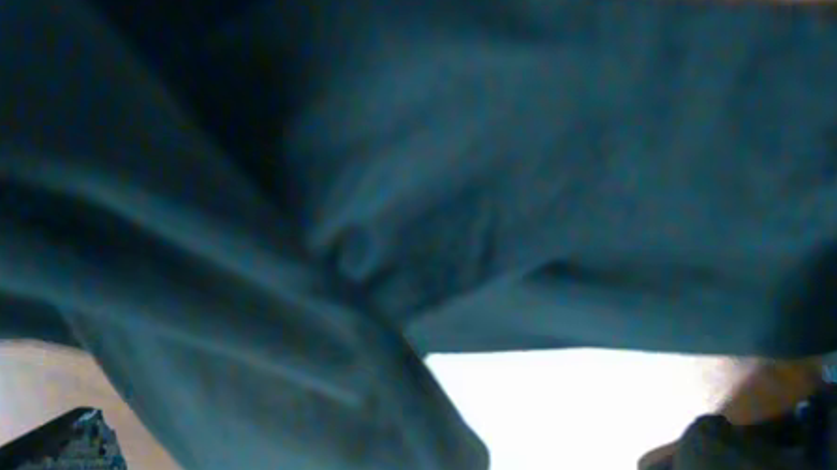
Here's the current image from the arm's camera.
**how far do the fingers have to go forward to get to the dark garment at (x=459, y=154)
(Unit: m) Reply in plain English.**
In the gripper's forward direction, the gap from the tips to the dark garment at (x=459, y=154) measures 0.154 m.

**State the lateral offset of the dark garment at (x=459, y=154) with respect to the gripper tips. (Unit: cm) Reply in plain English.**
Centering the tool tip on the dark garment at (x=459, y=154) calls for a sideways translation of 2.3 cm to the right.

